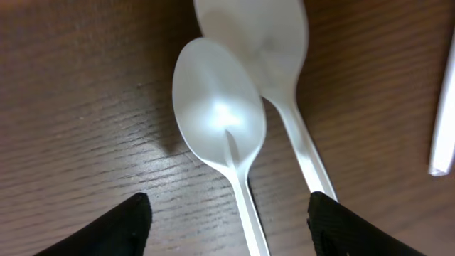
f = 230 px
If the camera were rotated 180 degrees about its viewing axis, would the handle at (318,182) appear to the left of the gripper?
Answer: Yes.
If I crop the image to keep only what lies left of the gripper, will the handle still be in the crop?
Answer: No.
